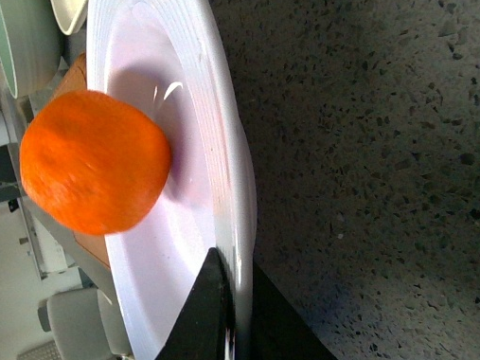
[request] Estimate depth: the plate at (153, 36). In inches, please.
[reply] 6.4 inches.
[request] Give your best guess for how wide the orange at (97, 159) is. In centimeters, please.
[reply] 6.4 centimeters.
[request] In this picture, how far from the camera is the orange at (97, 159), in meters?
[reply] 0.155 meters.
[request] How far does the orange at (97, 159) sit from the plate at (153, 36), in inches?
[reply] 2.3 inches.
